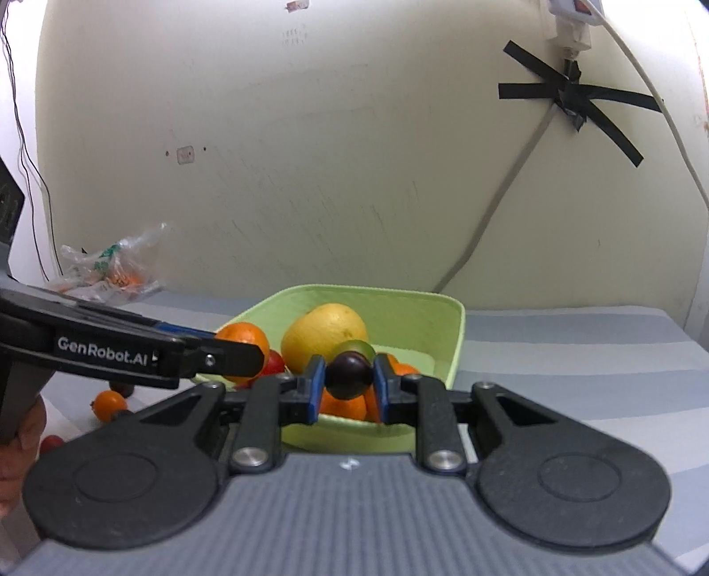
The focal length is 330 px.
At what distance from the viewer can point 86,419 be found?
0.20 m

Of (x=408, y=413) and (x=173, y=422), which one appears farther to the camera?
(x=408, y=413)

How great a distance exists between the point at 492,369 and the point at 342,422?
17.0 centimetres

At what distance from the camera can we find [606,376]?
0.685 ft

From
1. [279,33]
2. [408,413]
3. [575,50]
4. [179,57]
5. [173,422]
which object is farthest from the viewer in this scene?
[179,57]

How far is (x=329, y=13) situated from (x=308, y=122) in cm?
14.4

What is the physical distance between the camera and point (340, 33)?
298 mm

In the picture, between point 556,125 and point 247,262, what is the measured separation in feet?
1.40

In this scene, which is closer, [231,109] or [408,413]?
[408,413]

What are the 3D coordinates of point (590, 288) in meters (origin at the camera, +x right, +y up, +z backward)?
(0.301, -0.004, -0.328)

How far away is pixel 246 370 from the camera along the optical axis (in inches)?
6.10

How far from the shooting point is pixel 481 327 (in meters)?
0.33

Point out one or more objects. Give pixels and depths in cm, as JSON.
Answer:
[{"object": "held orange", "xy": [244, 332], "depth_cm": 19.1}, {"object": "crumpled plastic bag", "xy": [109, 270], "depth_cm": 45.5}, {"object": "striped cloth", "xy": [576, 367], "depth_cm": 23.0}, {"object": "black tape cross", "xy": [576, 106], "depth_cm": 25.3}, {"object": "small orange fruit", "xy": [109, 404], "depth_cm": 19.7}, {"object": "dark plum", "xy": [349, 374], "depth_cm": 13.6}]

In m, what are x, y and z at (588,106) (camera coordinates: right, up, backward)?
(0.263, 0.196, -0.248)

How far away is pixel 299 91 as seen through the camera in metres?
0.34

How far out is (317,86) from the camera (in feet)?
1.09

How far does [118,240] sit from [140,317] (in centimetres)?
46.8

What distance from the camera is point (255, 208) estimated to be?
0.41m
